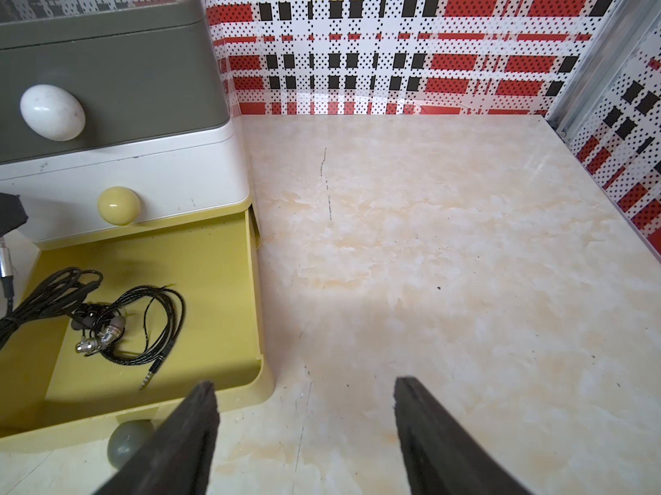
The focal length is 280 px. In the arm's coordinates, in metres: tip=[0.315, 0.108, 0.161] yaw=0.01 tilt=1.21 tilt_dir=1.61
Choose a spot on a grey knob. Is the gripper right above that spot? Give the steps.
Grey knob: pixel (130, 437)
Where the gripper would land: (316, 462)
Gap right in the picture ~ -0.125 m
Gap up in the picture ~ 0.007 m
Picture right, in the arm's axes = (cos(yaw), sin(yaw)) = (cos(0.01), sin(0.01)) = (1.000, 0.010)
Picture up, in the arm's axes = (-sin(yaw), cos(yaw)) = (-0.010, 1.000)
Move = gap right * picture right + gap up * picture up = -0.125 * (1.000, 0.010) + 0.007 * (-0.010, 1.000) = (-0.125, 0.006) m
Target = tip + move = (0.315, 0.108) + (-0.125, 0.006) = (0.190, 0.114) m
Distance to move = sqrt((-0.125)**2 + 0.006**2) = 0.125 m
Lined up (within 0.02 m)? 0.125 >= 0.02, so no
